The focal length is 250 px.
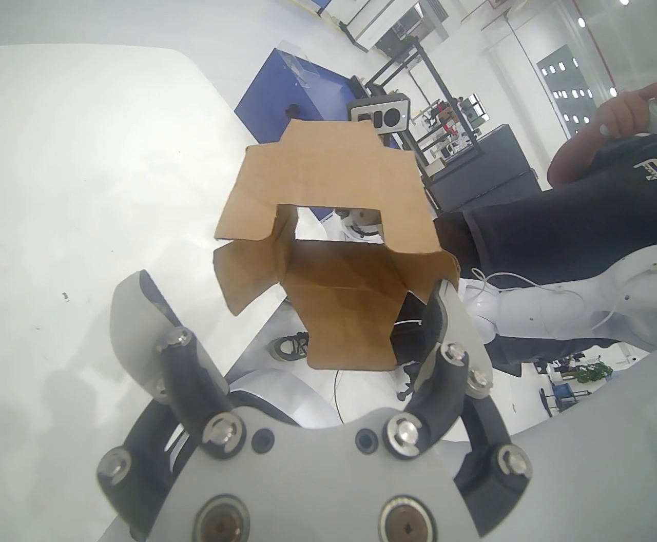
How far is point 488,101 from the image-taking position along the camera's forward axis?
5.660m

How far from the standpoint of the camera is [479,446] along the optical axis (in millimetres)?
73

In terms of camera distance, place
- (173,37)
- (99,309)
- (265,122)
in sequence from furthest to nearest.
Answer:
(173,37)
(265,122)
(99,309)

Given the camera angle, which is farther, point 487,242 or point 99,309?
point 487,242

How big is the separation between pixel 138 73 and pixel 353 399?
5.353ft

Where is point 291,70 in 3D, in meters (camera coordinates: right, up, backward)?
(-0.068, 0.496, -0.589)

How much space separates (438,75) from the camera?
1365 mm

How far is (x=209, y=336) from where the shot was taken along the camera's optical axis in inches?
14.29

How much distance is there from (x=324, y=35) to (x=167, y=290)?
5.476 meters

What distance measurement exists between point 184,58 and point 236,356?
2.264 feet

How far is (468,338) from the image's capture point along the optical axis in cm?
9.3

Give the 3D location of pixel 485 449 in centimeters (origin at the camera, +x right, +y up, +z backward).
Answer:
(5.0, -5.4, -7.0)

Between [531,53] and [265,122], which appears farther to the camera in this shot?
[531,53]

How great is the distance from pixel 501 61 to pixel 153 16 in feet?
23.727

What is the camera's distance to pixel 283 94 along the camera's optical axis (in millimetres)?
604

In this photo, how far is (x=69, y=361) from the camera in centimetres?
24.7

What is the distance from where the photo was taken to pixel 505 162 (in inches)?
135.06
